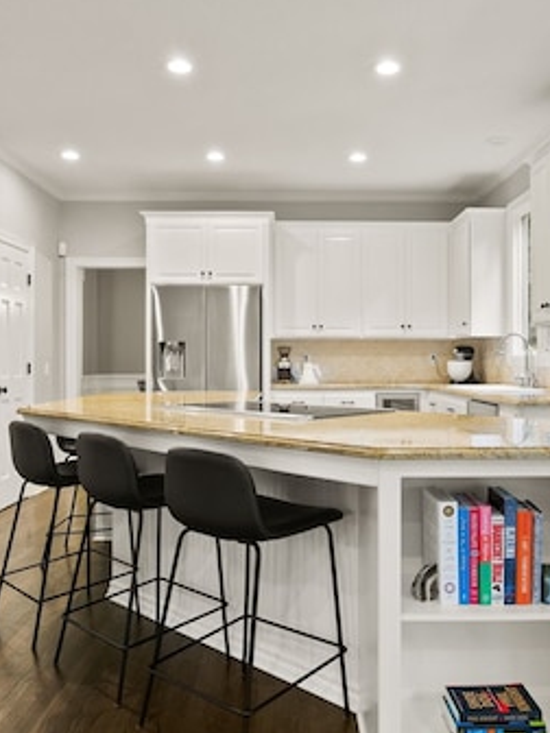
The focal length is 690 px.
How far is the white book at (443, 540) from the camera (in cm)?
189.1
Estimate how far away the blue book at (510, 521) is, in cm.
190.0
